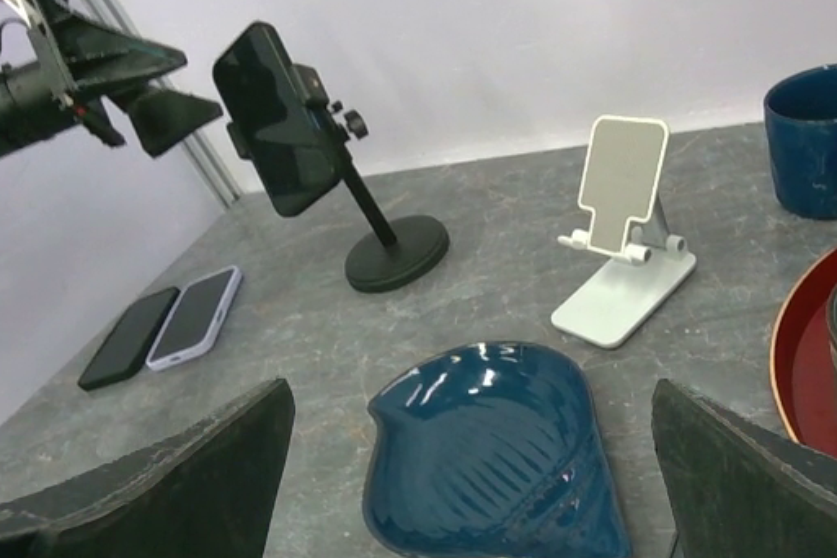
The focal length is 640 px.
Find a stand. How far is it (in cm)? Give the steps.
Location: (638, 227)
Edges: (619, 344), (638, 120)
Size in the image = √((638 - 619)² + (344 - 120)²) = 225 px
Actual size ≈ 15.4 cm
Depth = focal length · actual size / size in the image = 640 · 15.4 / 225 = 43.8 cm
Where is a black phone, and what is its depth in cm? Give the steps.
Location: (276, 100)
Edges: (239, 37), (319, 197)
Size in the image = √((319 - 239)² + (197 - 37)²) = 179 px
Actual size ≈ 14.6 cm
Depth = focal length · actual size / size in the image = 640 · 14.6 / 179 = 52.2 cm
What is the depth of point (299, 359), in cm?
58.0
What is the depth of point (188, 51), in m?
0.873
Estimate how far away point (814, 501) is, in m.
0.080
